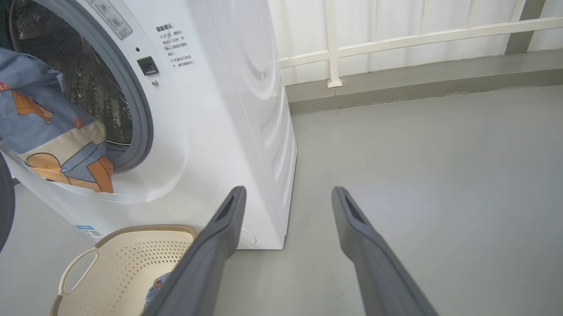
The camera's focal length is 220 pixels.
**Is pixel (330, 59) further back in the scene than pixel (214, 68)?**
Yes

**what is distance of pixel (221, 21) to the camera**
10.9 in

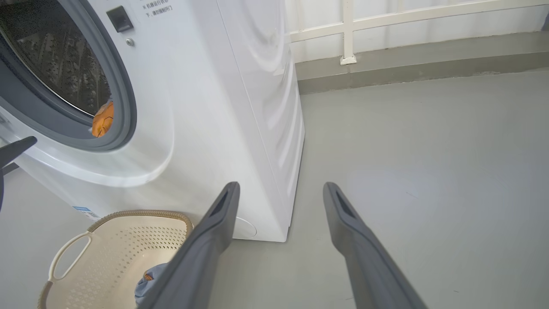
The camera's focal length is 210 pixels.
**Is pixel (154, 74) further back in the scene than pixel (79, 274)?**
No

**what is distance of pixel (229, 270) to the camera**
17.3 in

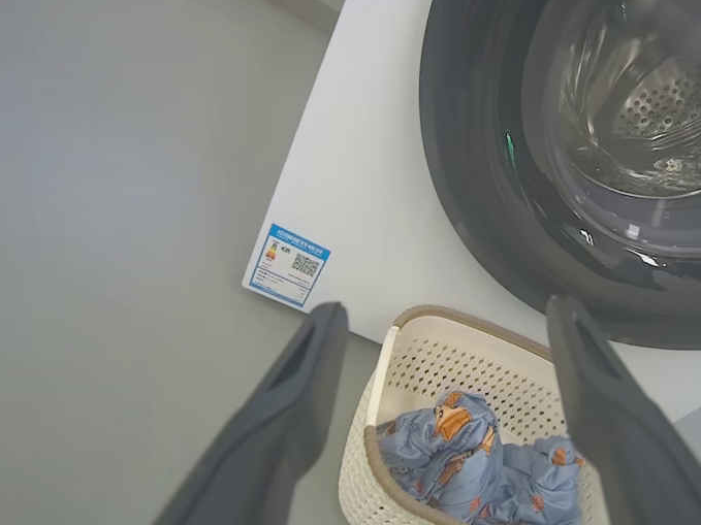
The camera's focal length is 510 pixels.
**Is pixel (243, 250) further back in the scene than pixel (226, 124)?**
No

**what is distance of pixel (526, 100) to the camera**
14.8 in

